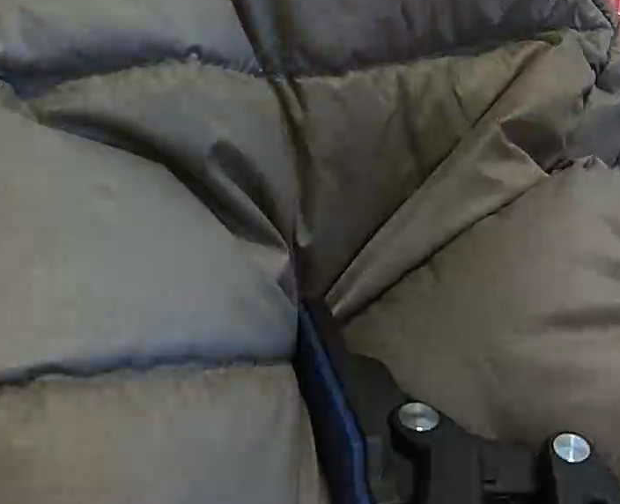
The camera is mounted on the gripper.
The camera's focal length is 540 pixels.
**Question:** What distance separates the surface at 177,341 from the camera (centimeters)?
**Answer:** 7.8 cm

**Question:** Which sits closer to the camera, the surface at 446,52 or the surface at 215,240, in this frame?
**Answer:** the surface at 215,240

**Question:** Is the camera closer to the surface at 587,84 than to the surface at 263,38?
**Answer:** no

**Question:** From the surface at 215,240, how far is the surface at 505,170 (centimeters)?
**Answer:** 7.9 cm

**Question:** what depth is the surface at 505,170 at
In centimeters, please.
**Answer:** 13.2 cm

**Question:** I'd like the distance from the camera to the surface at 558,139. In centimeters, please.
**Answer:** 13.6 cm

